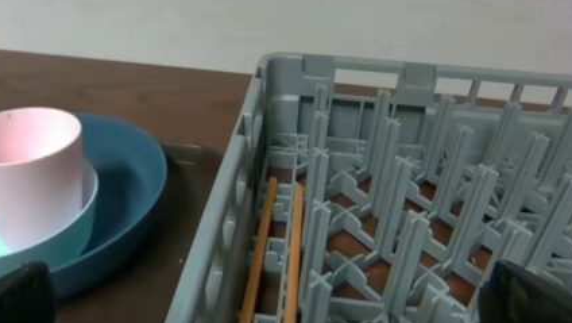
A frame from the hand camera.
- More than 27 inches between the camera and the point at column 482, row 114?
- No
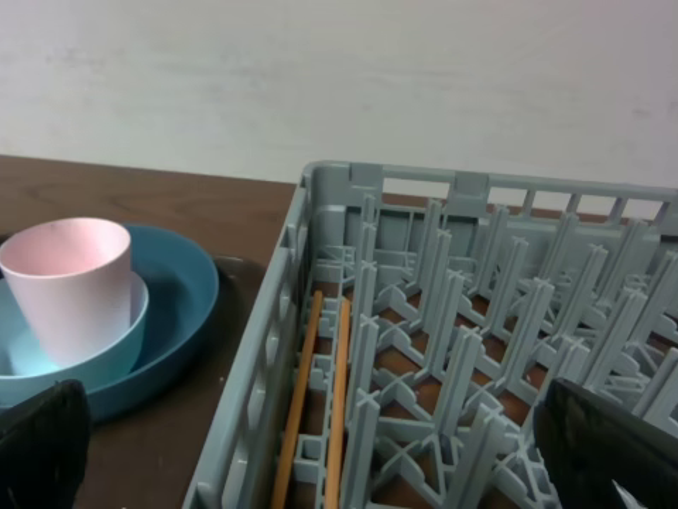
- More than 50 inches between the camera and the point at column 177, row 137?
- No
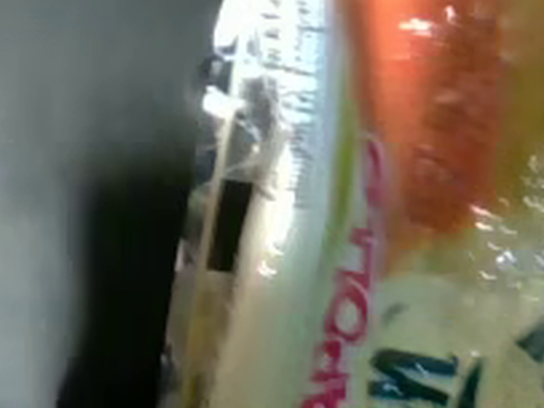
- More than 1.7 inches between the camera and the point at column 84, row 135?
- Yes
